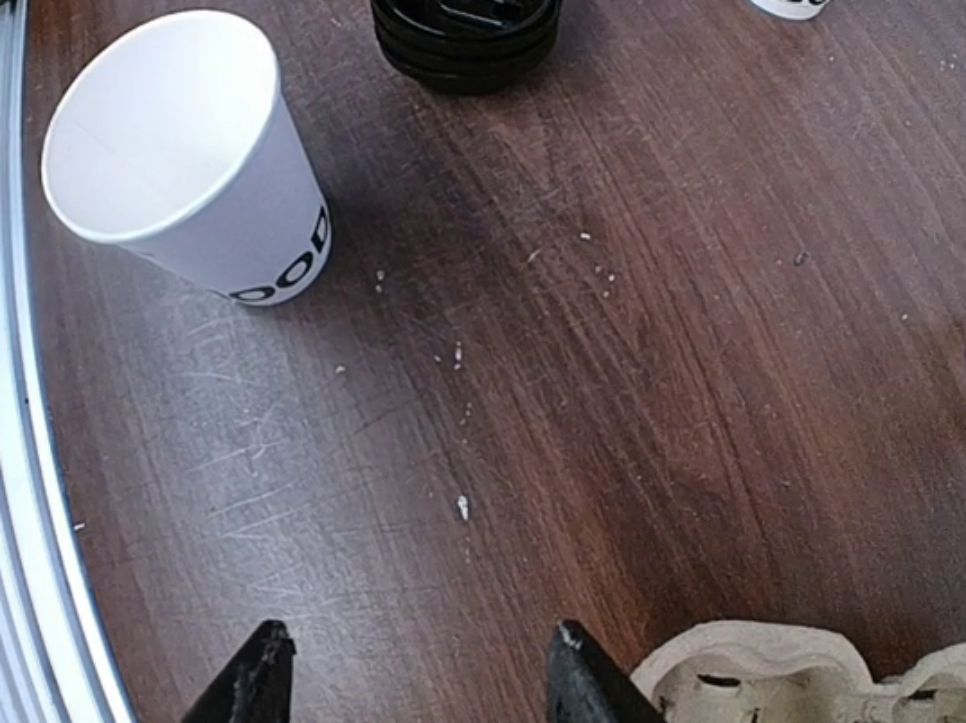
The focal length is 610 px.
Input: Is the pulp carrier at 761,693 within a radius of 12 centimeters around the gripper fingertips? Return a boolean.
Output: false
